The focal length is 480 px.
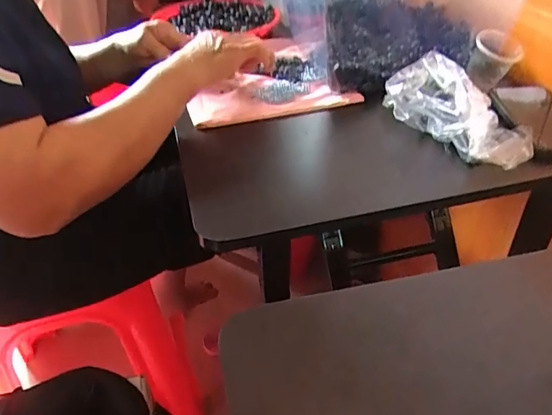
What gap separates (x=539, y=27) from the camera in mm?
625

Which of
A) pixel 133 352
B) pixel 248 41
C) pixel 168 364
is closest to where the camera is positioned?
pixel 248 41

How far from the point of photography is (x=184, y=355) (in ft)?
3.81

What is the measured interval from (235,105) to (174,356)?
0.68 m

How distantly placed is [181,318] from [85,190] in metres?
0.74

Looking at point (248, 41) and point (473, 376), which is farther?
point (248, 41)

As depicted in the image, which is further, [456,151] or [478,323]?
[456,151]

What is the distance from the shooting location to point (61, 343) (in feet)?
4.15

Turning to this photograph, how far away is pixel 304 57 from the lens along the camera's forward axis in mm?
775

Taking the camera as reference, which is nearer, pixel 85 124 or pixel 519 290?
pixel 519 290

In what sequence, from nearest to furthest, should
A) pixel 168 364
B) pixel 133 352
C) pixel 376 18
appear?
pixel 376 18 < pixel 133 352 < pixel 168 364

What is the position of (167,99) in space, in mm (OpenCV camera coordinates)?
(-127, -127, 563)

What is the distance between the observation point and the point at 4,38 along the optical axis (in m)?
0.57

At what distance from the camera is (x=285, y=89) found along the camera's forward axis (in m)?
0.70

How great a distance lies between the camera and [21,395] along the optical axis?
0.63m

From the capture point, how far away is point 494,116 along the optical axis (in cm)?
53.2

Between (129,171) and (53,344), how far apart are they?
0.94 metres

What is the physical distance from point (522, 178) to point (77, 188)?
477 millimetres

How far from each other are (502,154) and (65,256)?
22.21 inches

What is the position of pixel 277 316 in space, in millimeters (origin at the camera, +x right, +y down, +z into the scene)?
(1, 85, 374)

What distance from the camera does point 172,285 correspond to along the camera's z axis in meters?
1.11

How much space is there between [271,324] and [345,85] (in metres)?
0.41

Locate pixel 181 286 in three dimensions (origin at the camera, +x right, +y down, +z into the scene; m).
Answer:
(-0.225, 0.189, 1.136)
